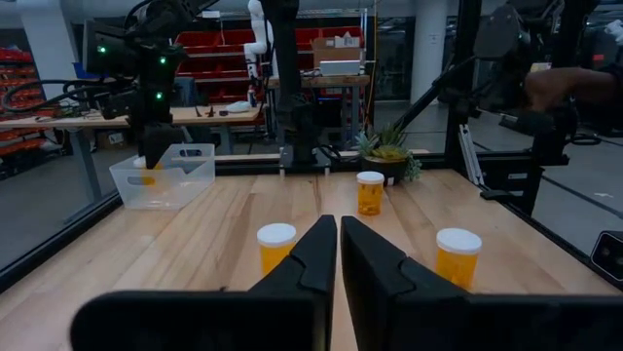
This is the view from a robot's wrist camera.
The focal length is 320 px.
(1) For a student exercise: find the displacement, in the gripper frame, from the fingertips to the white cap at (459, 242). Use cm. Count left and down and forward as positive.
Solution: [-14.6, 12.5, 19.8]
